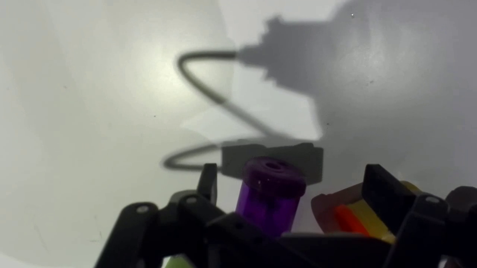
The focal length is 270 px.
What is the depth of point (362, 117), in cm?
20.6
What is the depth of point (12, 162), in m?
0.22
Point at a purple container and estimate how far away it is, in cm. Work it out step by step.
Location: (274, 185)
Edge pixels: (241, 185), (297, 206)
Apparent size = sqrt((297 - 241)^2 + (206 - 185)^2) = 60 px
True size: about 4.2 cm
Depth = focal length * true size / apparent size = 270 * 4.2 / 60 = 18.9 cm
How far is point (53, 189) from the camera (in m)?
0.23
